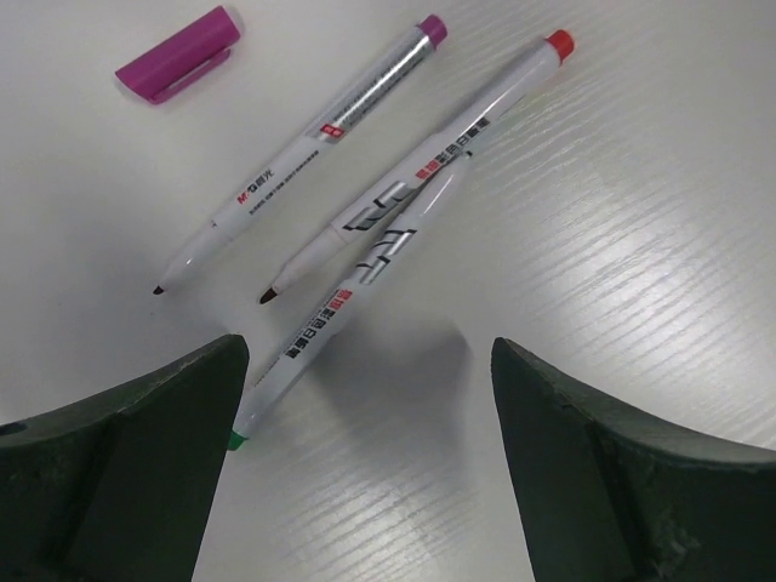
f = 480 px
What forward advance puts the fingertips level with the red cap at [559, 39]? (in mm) Around 82mm to go.
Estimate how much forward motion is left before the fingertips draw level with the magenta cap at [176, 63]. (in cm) Roughly 7.5cm.
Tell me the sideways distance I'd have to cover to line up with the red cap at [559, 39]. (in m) 0.054m to the right, roughly.
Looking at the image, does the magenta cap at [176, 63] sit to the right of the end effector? No.
